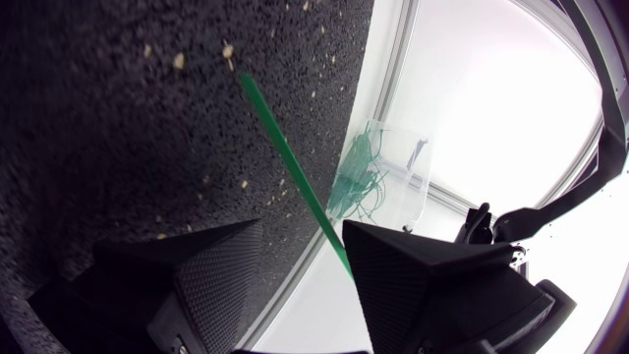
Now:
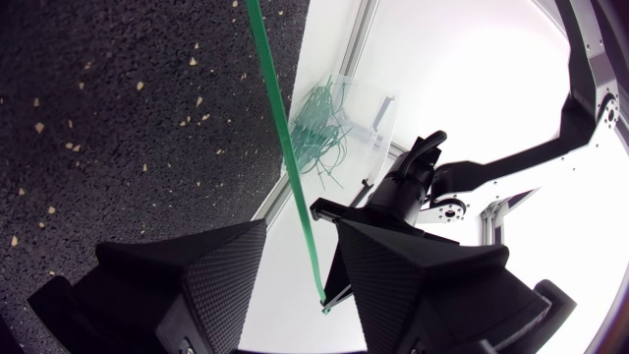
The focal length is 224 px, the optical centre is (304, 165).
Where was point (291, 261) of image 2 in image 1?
[329, 295]
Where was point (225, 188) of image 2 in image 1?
[286, 239]
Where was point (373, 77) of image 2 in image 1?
[405, 118]
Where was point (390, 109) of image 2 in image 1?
[425, 152]
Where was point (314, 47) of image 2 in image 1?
[358, 103]
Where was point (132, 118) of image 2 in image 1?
[238, 206]
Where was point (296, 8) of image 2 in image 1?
[352, 79]
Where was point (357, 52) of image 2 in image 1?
[389, 96]
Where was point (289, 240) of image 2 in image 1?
[328, 276]
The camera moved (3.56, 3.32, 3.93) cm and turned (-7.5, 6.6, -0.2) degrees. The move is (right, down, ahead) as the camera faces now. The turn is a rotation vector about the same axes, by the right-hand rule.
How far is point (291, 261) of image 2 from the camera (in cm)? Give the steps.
Match in image 1: (329, 295)
Lens distortion: too large to triangulate
Estimated depth ≈ 50.8 cm
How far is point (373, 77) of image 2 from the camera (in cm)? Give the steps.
Match in image 1: (405, 118)
Lens distortion: too large to triangulate
Estimated depth ≈ 61.7 cm
